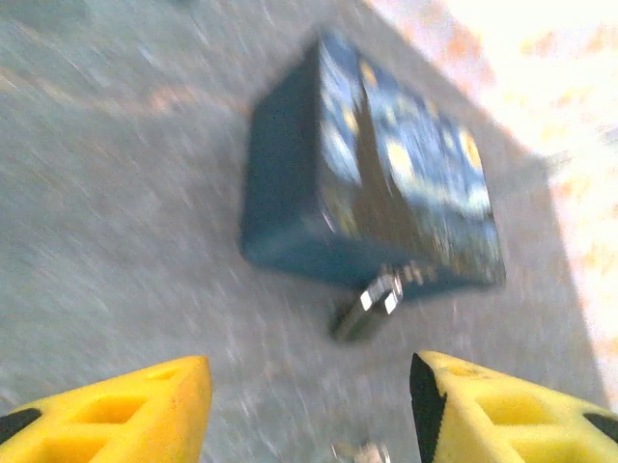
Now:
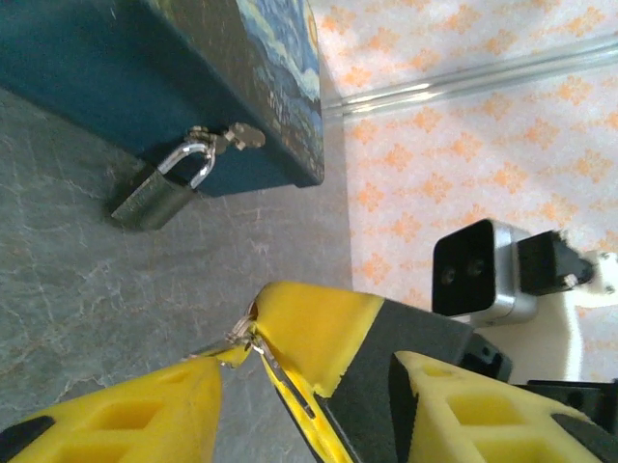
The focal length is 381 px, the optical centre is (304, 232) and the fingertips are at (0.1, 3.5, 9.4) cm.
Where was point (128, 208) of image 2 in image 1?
[346, 332]
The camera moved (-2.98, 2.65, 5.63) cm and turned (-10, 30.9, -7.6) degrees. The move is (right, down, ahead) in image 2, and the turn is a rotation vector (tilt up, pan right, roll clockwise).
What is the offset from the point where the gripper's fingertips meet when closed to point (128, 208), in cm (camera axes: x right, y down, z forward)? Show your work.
Same point in image 1: (346, 332)
Lens distortion: small
Corrected for the turn = (346, 332) rotated by (10, -30.9, 7.6) degrees = (121, 259)
Shift in y = 259 - 208 = 51 px
Pixels from centre = 259 - 232 = 27 px
Depth = (focal length * move down - pixels from centre * move ahead) / shift = (381 * 2.65 - 27 * 5.63) / 51 = (1009.65 - 152.01) / 51 = 857.64 / 51 = 16.8 cm
Right of the camera = (x - centre x) * depth / focal length = (128 - 304) * 16.8 / 381 = -7.8 cm
Down from the camera = (y - centre y) * depth / focal length = (208 - 232) * 16.8 / 381 = -1.1 cm
From the fingertips = (right, down, depth) - fingertips = (-7.8, -1.1, 16.8) - (0.1, 3.5, 9.4) = (-7.9, -4.6, 7.4) cm
Between the fingers? no
